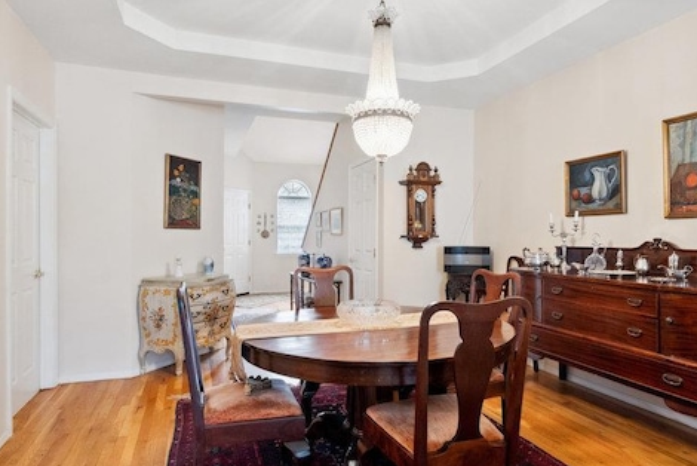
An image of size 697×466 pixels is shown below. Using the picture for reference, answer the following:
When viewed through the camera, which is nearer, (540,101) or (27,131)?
(27,131)

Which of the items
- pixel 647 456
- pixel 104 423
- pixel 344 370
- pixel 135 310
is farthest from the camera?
pixel 135 310

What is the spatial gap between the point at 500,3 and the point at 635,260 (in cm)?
200

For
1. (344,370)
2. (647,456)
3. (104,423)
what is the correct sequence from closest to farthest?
(344,370)
(647,456)
(104,423)

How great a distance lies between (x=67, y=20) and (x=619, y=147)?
12.8 feet

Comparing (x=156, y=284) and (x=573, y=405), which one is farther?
(x=156, y=284)

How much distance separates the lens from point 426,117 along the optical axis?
487cm

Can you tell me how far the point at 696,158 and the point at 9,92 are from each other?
4.17 meters

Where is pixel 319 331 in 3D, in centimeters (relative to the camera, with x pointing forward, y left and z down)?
(208, 13, 46)

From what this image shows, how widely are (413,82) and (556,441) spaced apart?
315cm

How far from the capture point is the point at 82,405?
3.12 meters

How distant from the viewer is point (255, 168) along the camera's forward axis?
9.76 metres

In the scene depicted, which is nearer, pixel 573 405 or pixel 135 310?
pixel 573 405

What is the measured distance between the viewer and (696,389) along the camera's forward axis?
7.16 ft

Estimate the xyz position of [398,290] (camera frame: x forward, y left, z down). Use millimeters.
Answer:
(4752, -519, 604)

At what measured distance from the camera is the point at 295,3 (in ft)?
10.5

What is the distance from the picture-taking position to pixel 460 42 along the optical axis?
3791mm

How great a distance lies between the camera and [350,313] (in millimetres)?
2316

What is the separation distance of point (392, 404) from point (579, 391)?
2287mm

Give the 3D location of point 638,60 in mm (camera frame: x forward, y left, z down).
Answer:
(3237, -2017, -1196)

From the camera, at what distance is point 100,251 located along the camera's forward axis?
148 inches

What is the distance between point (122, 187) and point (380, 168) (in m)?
2.44

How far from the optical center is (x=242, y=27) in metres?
3.52
